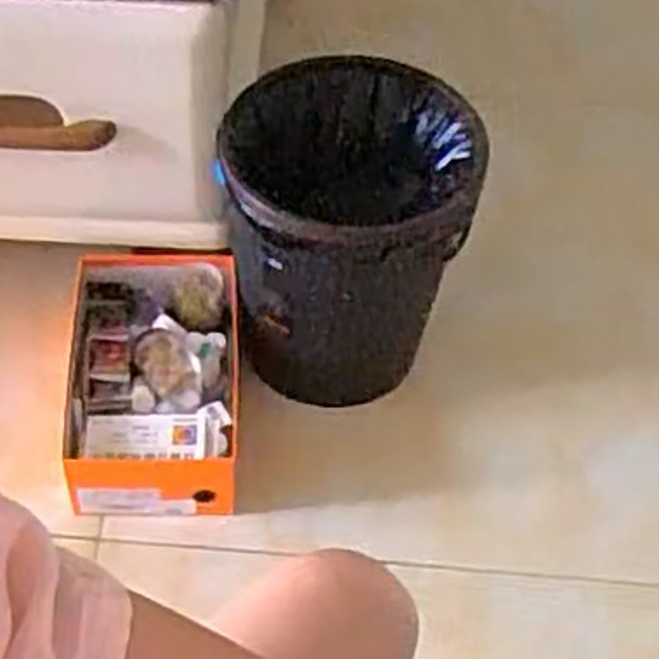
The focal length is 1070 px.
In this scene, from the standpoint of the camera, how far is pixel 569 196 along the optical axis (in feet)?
5.081

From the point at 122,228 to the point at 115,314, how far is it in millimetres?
116

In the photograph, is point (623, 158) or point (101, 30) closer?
point (101, 30)

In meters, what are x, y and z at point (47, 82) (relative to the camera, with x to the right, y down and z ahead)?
(-0.273, -0.238, 1.042)

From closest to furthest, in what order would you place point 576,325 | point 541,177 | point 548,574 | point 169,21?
point 169,21 < point 548,574 < point 576,325 < point 541,177

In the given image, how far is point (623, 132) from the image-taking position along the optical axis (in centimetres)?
159.4

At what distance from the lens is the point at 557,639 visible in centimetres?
106.3

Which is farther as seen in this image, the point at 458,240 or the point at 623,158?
the point at 623,158

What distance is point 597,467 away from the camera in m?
1.212

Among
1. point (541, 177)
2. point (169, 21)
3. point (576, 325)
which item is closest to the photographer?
point (169, 21)

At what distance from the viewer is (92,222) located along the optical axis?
1.177 m

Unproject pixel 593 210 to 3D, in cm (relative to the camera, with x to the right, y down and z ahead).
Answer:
(35.4, -15.7, 152.2)

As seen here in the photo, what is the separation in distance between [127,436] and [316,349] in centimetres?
23.0

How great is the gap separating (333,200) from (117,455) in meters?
0.347

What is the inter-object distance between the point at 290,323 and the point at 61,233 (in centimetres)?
28.3

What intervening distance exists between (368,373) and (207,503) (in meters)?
0.240

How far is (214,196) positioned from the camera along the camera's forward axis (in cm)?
117.7

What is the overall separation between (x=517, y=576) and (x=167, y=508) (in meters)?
0.371

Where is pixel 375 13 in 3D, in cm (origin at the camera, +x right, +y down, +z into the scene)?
(6.4, -46.8, 167.5)

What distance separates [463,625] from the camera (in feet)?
3.503

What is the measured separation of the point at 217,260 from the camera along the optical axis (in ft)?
4.008

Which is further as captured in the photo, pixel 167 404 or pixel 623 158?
pixel 623 158

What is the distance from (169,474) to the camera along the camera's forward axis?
1.064m
